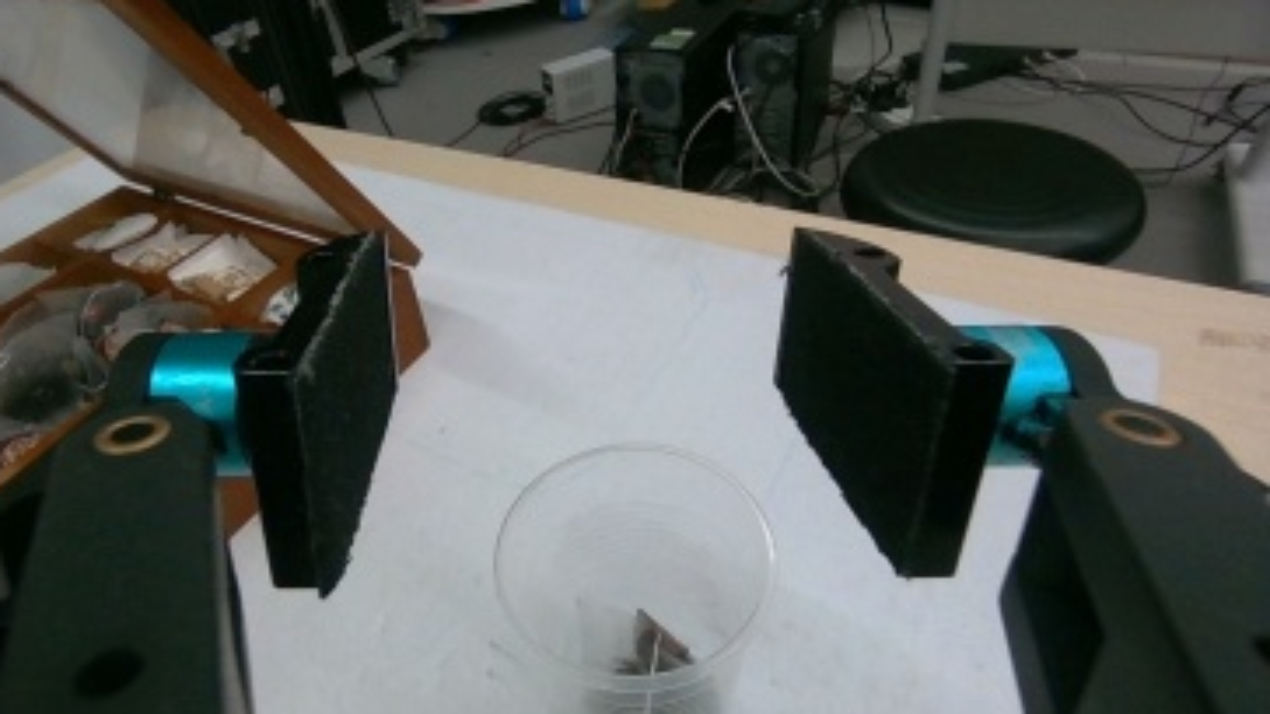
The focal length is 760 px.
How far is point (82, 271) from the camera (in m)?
0.432
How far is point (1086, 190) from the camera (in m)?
0.830
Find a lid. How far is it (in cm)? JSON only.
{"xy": [40, 15], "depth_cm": 28.0}
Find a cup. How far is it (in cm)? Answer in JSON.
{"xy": [635, 565], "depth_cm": 21.8}
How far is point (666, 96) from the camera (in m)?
1.626
